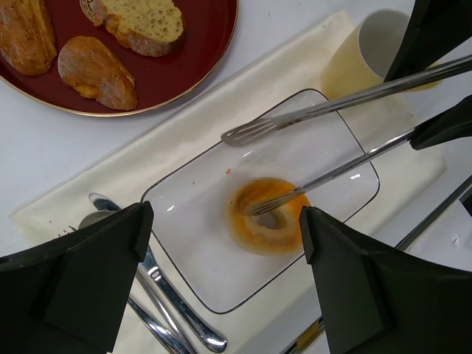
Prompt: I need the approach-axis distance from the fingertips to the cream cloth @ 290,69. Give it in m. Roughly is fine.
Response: 0.26 m forward.

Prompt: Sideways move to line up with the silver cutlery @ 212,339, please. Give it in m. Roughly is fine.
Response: Something like 0.02 m to the left.

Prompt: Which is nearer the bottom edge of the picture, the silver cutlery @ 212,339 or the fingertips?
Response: The silver cutlery @ 212,339 is nearer the bottom of the picture than the fingertips.

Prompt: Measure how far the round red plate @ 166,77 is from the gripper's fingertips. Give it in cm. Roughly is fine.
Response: 25 cm away.

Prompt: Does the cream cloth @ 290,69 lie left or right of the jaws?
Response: I'm going with right.

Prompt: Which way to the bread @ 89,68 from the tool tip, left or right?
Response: Going by the photo, left.

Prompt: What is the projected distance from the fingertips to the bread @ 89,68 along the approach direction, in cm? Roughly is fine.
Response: Something like 20 cm.

